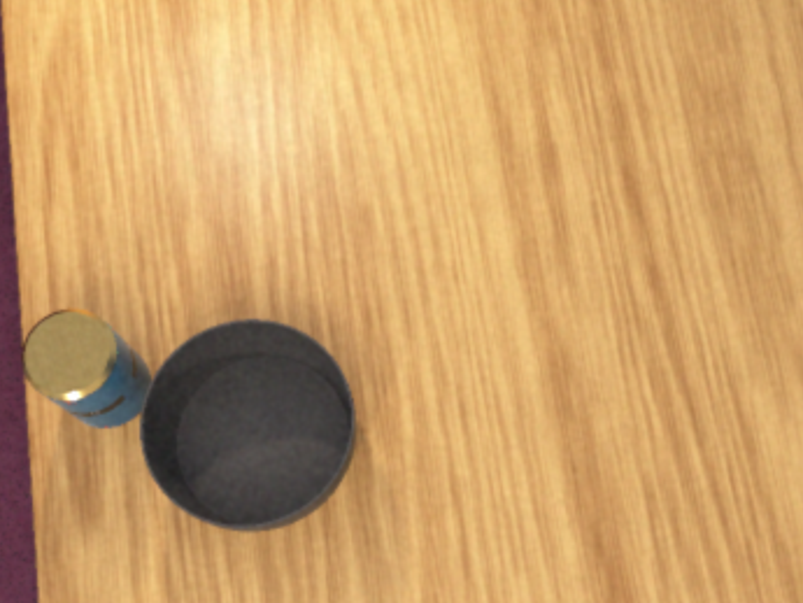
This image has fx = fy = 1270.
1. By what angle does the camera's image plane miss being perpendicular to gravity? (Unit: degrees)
19°
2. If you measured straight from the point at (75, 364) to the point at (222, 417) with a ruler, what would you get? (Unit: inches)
5.6 in
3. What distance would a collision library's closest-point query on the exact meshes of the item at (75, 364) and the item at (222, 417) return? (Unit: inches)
0.8 in
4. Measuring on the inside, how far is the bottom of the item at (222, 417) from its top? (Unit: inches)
2.7 in
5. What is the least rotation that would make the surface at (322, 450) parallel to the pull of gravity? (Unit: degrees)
90°
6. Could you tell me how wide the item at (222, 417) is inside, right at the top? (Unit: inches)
6.5 in
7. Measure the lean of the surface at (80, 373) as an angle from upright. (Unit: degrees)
89°
